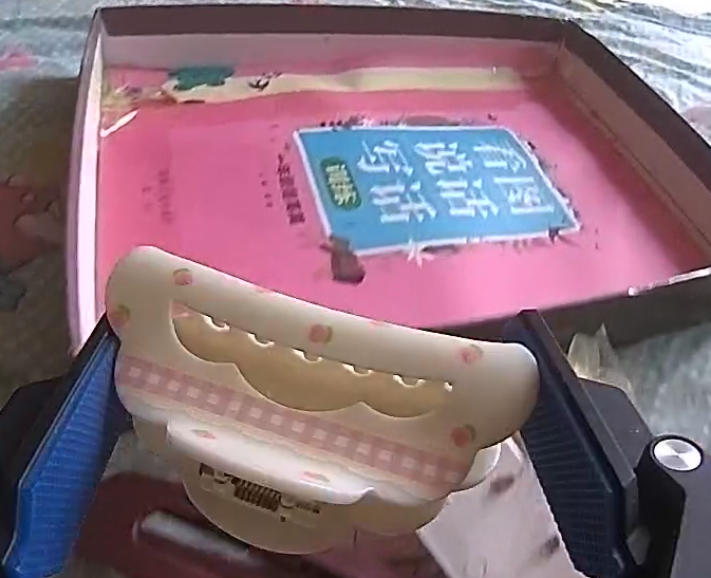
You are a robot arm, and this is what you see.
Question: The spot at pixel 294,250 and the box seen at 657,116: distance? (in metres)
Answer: About 0.23 m

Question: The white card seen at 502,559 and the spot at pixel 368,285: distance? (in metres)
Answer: About 0.12 m

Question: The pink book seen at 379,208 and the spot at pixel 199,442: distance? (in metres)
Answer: About 0.20 m

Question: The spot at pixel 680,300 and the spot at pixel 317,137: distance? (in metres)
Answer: About 0.18 m

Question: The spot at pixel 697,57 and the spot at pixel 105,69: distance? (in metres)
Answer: About 0.47 m

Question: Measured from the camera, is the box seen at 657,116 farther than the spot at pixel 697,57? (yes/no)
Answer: No

